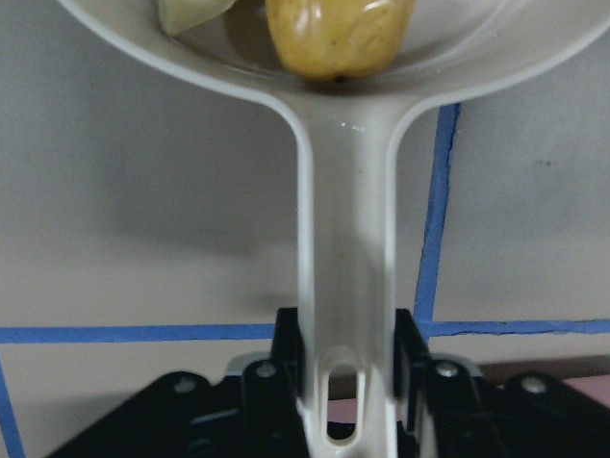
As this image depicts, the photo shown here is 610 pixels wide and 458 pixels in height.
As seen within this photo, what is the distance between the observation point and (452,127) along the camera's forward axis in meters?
0.203

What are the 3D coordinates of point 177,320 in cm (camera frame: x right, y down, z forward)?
(-6.4, 4.6, 22.3)

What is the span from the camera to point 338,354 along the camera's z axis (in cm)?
14.0

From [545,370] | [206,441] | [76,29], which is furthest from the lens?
[545,370]

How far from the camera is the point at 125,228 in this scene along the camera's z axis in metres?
0.209

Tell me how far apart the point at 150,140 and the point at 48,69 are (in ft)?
0.164

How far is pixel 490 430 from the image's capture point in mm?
84

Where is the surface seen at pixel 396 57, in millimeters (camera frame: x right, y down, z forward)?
(38, -71, 183)

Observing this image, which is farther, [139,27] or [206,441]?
[139,27]

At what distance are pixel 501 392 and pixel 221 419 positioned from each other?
63 millimetres

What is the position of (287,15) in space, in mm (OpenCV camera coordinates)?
(-6, -68, 141)

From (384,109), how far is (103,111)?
0.411ft

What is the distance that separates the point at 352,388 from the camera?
0.228m

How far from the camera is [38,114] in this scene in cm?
19.3

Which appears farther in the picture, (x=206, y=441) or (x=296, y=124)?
(x=296, y=124)

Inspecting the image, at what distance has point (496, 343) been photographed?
23.5 centimetres

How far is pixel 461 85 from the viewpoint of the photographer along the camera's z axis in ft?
0.522

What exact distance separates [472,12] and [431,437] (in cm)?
16.9

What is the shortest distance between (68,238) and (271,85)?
12.3 cm

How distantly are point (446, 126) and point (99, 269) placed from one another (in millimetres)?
176

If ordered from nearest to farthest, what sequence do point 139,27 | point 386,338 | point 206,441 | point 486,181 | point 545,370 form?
point 206,441, point 386,338, point 139,27, point 486,181, point 545,370

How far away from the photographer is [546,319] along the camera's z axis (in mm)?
233
